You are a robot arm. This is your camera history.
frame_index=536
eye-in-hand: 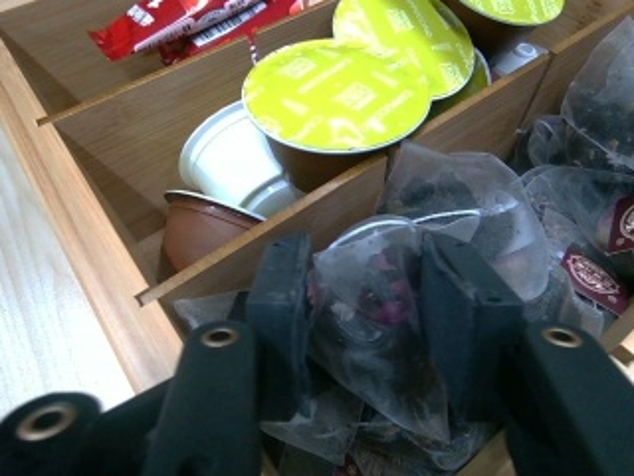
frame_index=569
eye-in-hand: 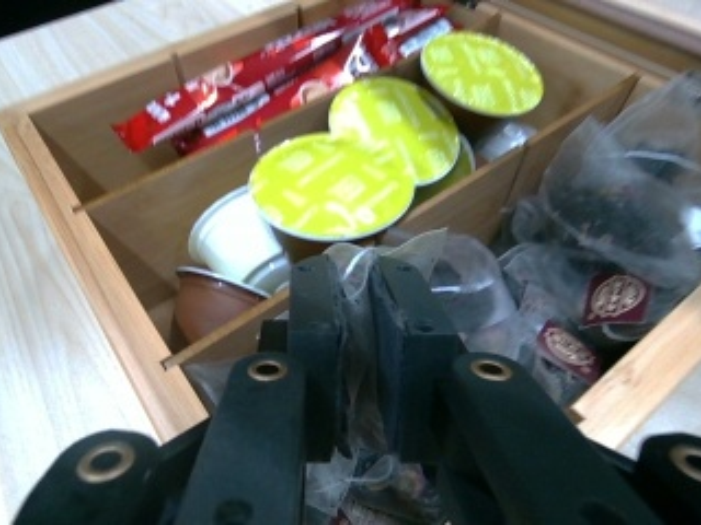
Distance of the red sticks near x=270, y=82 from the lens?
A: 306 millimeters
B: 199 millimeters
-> B
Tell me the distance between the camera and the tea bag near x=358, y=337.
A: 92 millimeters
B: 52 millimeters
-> A
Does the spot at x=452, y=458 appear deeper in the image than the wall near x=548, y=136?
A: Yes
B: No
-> B
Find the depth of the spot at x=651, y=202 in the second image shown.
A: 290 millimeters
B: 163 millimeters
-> B
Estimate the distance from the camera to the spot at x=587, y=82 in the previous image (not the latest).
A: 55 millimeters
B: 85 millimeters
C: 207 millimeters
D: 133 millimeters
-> D
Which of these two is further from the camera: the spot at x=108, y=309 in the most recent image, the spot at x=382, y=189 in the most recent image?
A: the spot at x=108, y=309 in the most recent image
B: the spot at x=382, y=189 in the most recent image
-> B
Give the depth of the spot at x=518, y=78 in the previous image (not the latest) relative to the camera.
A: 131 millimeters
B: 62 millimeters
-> A
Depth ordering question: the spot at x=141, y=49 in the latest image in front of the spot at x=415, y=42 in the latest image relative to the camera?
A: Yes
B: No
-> B
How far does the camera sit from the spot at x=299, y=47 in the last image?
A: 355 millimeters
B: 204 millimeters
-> B
